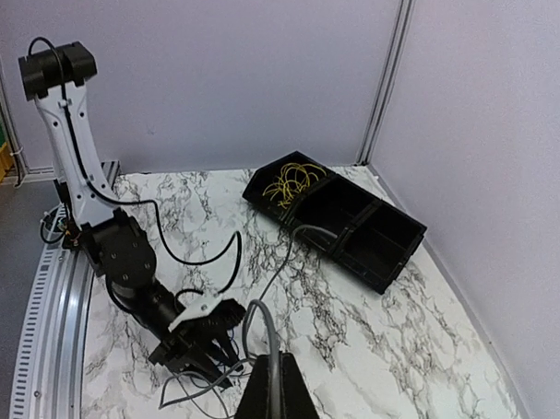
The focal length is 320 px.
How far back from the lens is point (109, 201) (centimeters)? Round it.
36
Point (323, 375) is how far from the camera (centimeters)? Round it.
44
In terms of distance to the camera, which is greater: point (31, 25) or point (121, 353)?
point (31, 25)
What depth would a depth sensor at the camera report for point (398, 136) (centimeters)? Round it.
81
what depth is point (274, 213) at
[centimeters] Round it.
66
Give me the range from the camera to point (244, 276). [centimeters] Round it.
57
